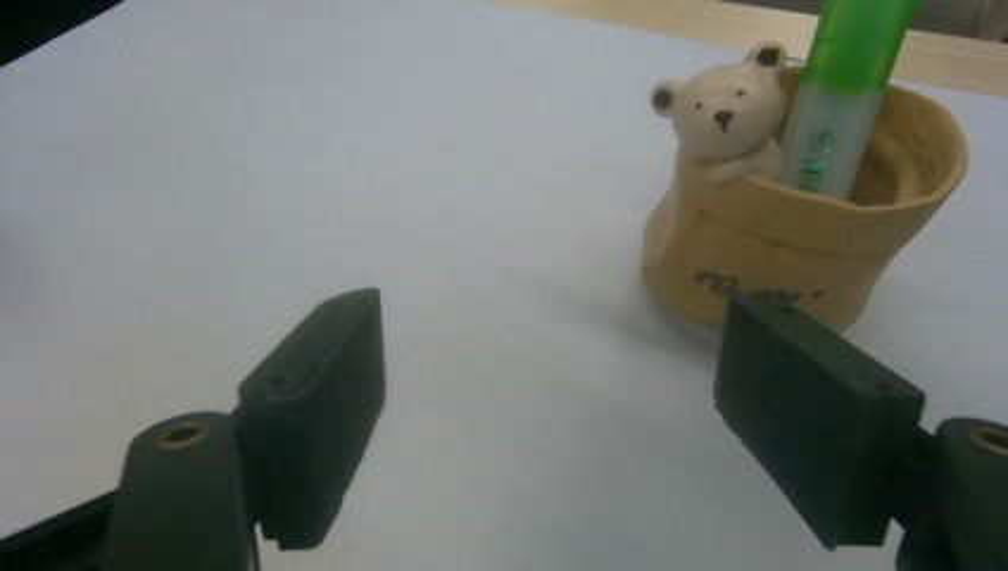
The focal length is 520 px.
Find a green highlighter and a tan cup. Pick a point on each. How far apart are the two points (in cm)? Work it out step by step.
Green highlighter: at (847, 96), depth ≈ 16.0 cm
Tan cup: at (807, 224), depth ≈ 14.9 cm
Difference in the image plane ≈ 4.5 cm
Depth difference = 16.0 - 14.9 = 1.1 cm
Distance = √(difference in the image plane² + depth difference²) = √(4.5² + 1.1²) = 4.6 cm
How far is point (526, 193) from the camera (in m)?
0.268
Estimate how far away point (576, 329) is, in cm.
21.7
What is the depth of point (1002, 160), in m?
0.246
